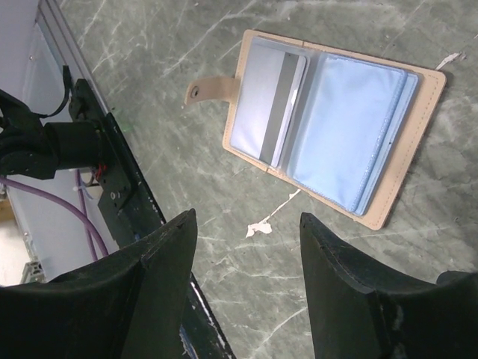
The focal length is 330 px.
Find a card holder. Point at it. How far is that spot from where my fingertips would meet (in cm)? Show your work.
Where the fingertips would meet: pixel (246, 218), depth ~ 14.9 cm
Card holder: pixel (331, 108), depth ~ 22.3 cm
Ahead = object depth - fingertip depth = 22.3 - 14.9 = 7.4 cm
Right of the fingertips ~ 5.5 cm
Down from the fingertips ~ -6.7 cm
Total distance = sqrt(ahead**2 + right**2 + down**2) = sqrt(7.4**2 + 5.5**2 + (-6.7)**2) = 11.4 cm
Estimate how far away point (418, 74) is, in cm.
18.7
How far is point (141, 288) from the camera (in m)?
0.08
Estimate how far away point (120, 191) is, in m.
0.43
